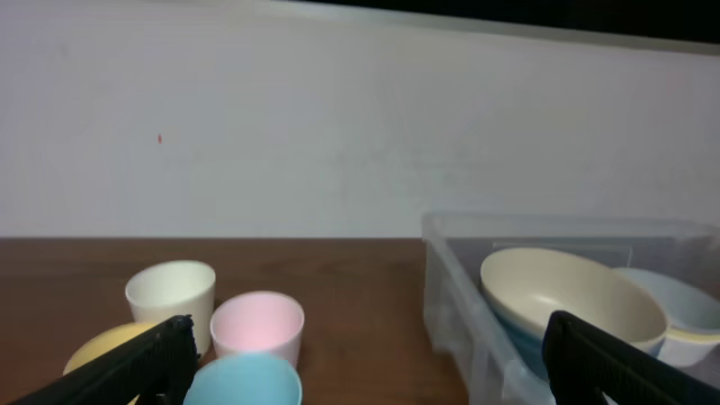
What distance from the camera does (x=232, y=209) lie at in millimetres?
607

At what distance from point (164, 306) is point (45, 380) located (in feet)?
0.466

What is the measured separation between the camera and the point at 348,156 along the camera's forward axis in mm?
600

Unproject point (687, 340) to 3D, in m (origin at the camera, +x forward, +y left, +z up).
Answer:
(0.365, -0.328, -0.138)

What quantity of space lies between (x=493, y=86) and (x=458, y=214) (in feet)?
0.915

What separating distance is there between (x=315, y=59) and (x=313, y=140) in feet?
0.398

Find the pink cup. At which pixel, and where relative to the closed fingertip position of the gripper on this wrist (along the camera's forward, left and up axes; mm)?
[259, 325], offset (252, 98, -83)

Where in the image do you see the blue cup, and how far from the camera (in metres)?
(242,383), 0.274 metres

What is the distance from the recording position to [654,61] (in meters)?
0.610

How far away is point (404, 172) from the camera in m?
0.622

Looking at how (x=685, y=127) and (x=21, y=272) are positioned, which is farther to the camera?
(x=685, y=127)

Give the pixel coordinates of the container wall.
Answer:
(452, 293)

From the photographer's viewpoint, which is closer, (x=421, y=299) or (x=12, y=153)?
(x=421, y=299)

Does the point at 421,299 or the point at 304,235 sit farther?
the point at 304,235

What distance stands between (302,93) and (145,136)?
24.7cm

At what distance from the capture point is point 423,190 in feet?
2.095

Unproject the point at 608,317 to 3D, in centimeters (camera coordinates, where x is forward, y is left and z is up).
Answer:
(38.4, -26.0, -12.1)

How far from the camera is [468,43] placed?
0.563m

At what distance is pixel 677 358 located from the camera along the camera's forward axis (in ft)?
1.231

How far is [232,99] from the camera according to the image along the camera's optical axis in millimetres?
548
